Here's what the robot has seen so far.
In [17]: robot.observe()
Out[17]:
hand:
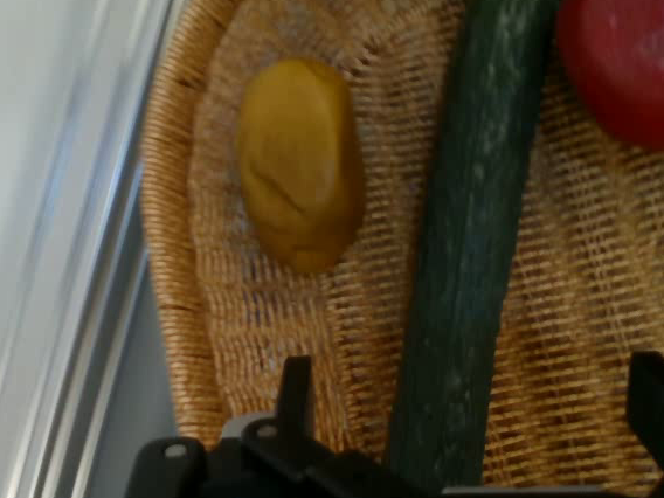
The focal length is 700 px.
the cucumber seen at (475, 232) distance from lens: 0.269 m
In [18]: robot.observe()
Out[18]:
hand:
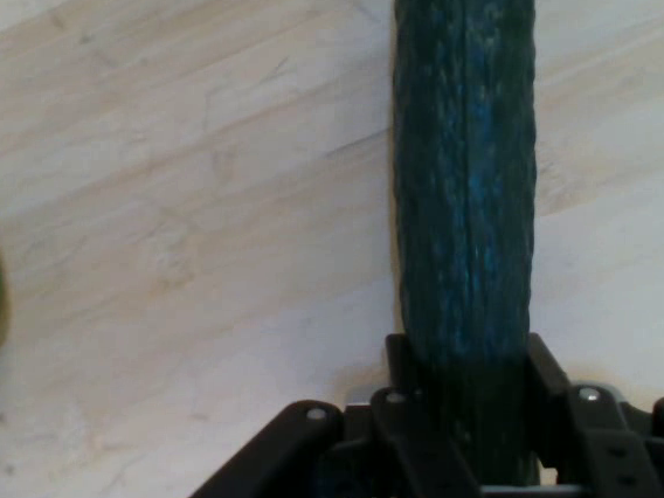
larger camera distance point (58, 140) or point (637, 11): point (58, 140)
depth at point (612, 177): 0.231 m
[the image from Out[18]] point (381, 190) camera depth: 0.245 m
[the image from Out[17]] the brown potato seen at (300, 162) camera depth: 0.286 m
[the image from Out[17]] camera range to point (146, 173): 0.291 m
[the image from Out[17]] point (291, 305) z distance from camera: 0.318 m
